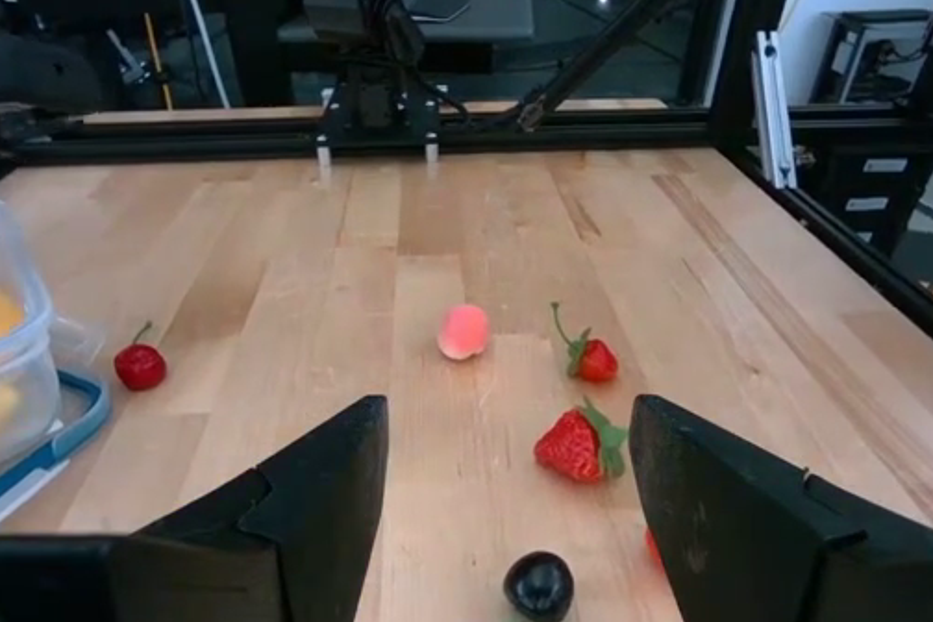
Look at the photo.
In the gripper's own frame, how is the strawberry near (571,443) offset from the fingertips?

Right: 40 mm, then down: 88 mm, then forward: 138 mm

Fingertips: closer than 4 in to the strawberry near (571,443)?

No

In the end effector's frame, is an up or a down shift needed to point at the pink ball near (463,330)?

Down

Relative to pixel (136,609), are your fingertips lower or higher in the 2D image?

Higher

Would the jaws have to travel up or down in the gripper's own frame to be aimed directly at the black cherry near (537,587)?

Down

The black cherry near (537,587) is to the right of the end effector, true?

Yes

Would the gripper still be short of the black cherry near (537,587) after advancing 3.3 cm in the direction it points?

Yes

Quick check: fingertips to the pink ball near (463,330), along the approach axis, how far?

~220 mm

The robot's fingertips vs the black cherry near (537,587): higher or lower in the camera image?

Higher

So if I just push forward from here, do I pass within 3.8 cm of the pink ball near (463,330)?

No

